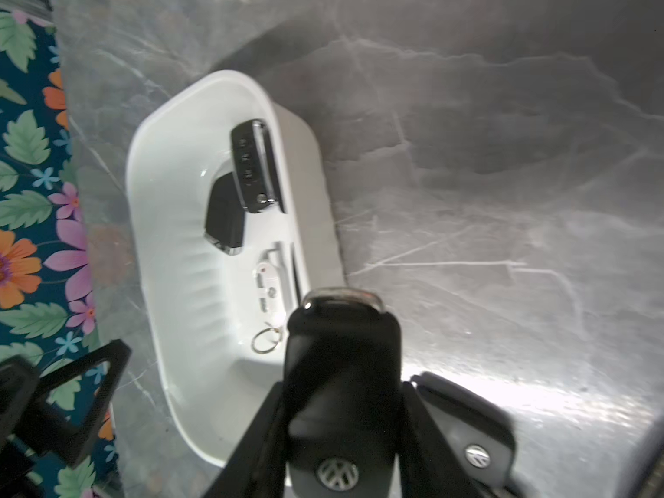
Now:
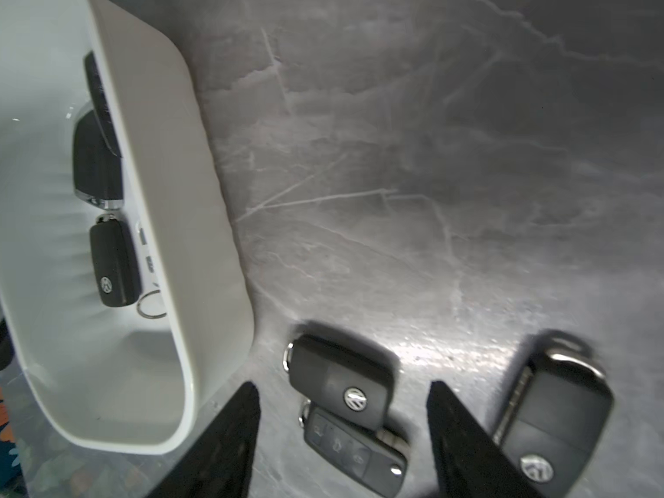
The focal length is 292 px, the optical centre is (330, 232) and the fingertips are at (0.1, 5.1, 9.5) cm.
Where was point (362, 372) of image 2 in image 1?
[484, 430]
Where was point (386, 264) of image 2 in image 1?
[509, 330]
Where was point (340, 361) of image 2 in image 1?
[461, 416]
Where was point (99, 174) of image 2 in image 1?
[229, 225]
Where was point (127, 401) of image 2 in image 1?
[239, 424]
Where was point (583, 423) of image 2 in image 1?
out of view
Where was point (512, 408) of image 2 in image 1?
[654, 490]
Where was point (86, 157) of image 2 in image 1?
[221, 210]
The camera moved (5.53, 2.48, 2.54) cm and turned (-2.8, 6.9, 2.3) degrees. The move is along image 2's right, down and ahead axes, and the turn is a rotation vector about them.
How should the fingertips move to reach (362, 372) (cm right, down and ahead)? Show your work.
Match in image 1: (484, 430)
Lens distortion: small
With the camera's turn undone = (484, 430) rotated by (2.8, -6.9, -2.3) degrees = (445, 395)
Disparity in x = 445 - 362 = 83 px
Pixels from centre = 445 - 330 = 115 px
Depth = (focal length * move right - pixels from centre * move ahead) / disparity = (292 * 5.53 - 115 * 2.54) / 83 = (1614.76 - 292.1) / 83 = 1322.66 / 83 = 15.9 cm
Right of the camera: about 1.7 cm
Down from the camera: about 7.1 cm
From the fingertips = (right, down, depth) - fingertips = (1.7, 7.1, 15.9) - (0.1, 5.1, 9.5) = (1.6, 2.0, 6.4) cm
Between the fingers? no
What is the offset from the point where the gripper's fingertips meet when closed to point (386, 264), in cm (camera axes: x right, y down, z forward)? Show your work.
Match in image 1: (509, 330)
Lens distortion: small
With the camera's turn undone = (509, 330) rotated by (2.8, -6.9, -2.3) degrees = (465, 303)
Disparity in x = 465 - 386 = 79 px
Pixels from centre = 465 - 330 = 135 px
Depth = (focal length * move right - pixels from centre * move ahead) / disparity = (292 * 5.53 - 135 * 2.54) / 79 = (1614.76 - 342.9) / 79 = 1271.86 / 79 = 16.1 cm
Right of the camera = (x - centre x) * depth / focal length = (386 - 330) * 16.1 / 292 = 3.1 cm
Down from the camera = (y - centre y) * depth / focal length = (264 - 232) * 16.1 / 292 = 1.8 cm
From the fingertips = (right, down, depth) - fingertips = (3.1, 1.8, 16.1) - (0.1, 5.1, 9.5) = (3.0, -3.3, 6.6) cm
Between the fingers? no
